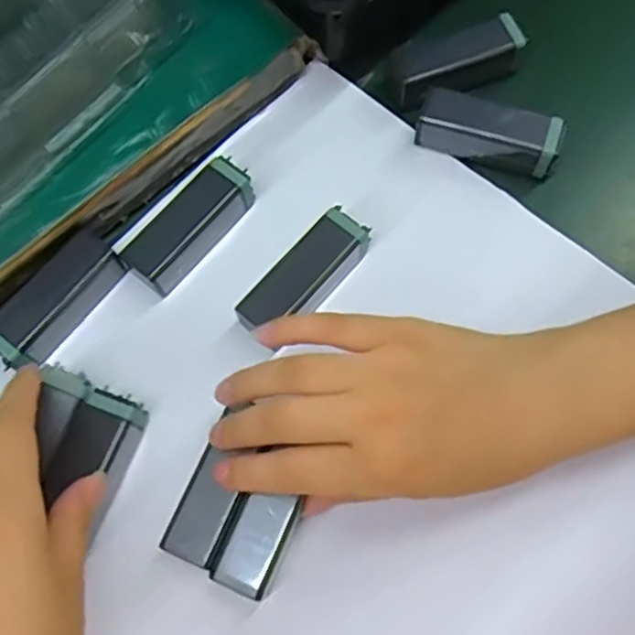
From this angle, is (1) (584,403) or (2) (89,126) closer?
(1) (584,403)

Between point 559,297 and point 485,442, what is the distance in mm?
125

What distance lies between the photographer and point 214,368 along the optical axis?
0.36 metres

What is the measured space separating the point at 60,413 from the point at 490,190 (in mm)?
249

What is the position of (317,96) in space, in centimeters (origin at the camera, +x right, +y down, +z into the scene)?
(0.0, -13.1, 40.0)

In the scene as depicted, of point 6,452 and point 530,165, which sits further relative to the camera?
point 530,165

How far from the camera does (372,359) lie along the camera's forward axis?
0.888 ft

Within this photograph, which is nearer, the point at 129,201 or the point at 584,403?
the point at 584,403

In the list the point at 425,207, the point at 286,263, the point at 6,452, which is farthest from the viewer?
the point at 425,207

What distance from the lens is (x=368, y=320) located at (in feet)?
0.94

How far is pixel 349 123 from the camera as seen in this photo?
0.39 metres

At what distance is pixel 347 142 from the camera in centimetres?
39.2

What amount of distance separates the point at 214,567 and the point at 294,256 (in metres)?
0.15

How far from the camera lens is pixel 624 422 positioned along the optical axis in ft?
0.91

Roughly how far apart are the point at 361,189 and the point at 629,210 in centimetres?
17.1

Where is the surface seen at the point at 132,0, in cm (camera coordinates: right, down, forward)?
(-9.3, -16.0, 34.1)

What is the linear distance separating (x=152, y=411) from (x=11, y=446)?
9.1 cm

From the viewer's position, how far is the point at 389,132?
0.39 meters

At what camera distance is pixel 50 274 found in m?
0.35

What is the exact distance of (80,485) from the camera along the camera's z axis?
0.30 m

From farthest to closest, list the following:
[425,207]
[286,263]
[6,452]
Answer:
[425,207]
[286,263]
[6,452]

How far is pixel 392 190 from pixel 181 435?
17.8cm

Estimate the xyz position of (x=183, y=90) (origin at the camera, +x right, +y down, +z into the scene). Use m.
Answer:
(-0.075, -0.128, 0.380)
